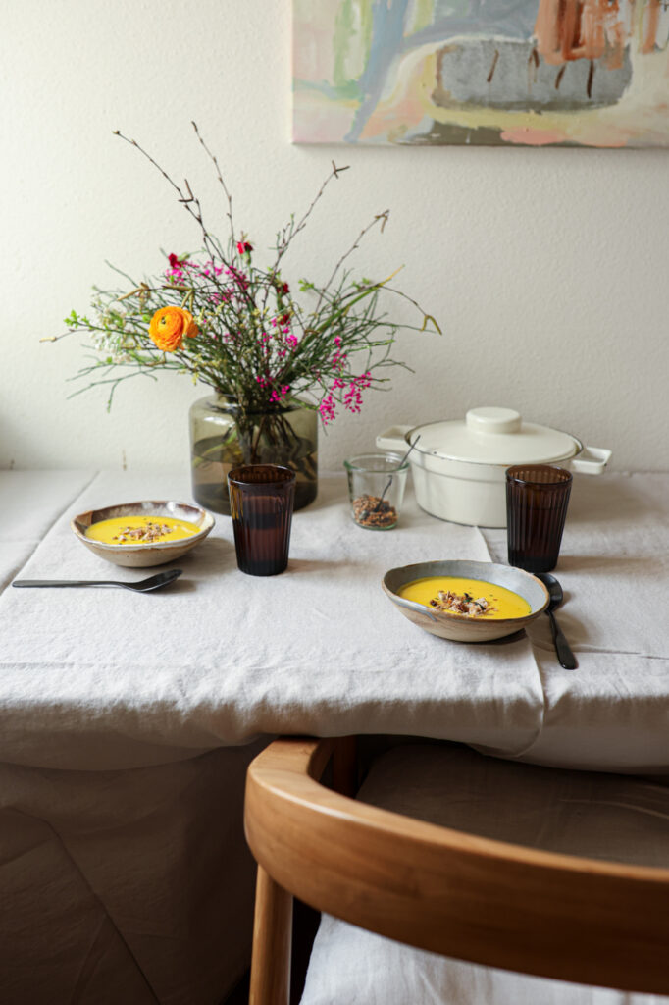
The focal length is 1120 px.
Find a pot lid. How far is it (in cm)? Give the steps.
Position in the image: (494, 438)
Edge pixels: (408, 434), (581, 445)
Apparent size = sqrt((581 - 408)^2 + (445 - 434)^2) = 173 px
Actual size ≈ 23.0 cm
Distance from the camera = focal length * actual size / apparent size = 1120 * 23.0 / 173 = 148.9 cm
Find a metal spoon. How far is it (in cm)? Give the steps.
Position in the image: (136, 587)
Edge pixels: (12, 583), (180, 573)
Apparent size = sqrt((180 - 12)^2 + (583 - 573)^2) = 168 px
Actual size ≈ 19.7 cm
Distance from the camera = focal length * actual size / apparent size = 1120 * 19.7 / 168 = 131.3 cm
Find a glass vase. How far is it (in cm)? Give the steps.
Position in the image: (250, 448)
Edge pixels: (191, 448), (318, 448)
Apparent size = 318 - 191 = 127 px
Actual size ≈ 17.0 cm
Distance from the camera = focal length * actual size / apparent size = 1120 * 17.0 / 127 = 149.9 cm
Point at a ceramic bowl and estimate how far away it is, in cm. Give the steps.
Position in the image: (462, 620)
Edge pixels: (385, 592), (546, 604)
Apparent size = sqrt((546 - 385)^2 + (604 - 592)^2) = 161 px
Actual size ≈ 17.8 cm
Distance from the camera = focal length * actual size / apparent size = 1120 * 17.8 / 161 = 123.8 cm
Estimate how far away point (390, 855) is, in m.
0.871
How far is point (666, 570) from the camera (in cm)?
137.4
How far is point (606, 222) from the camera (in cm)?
162.5
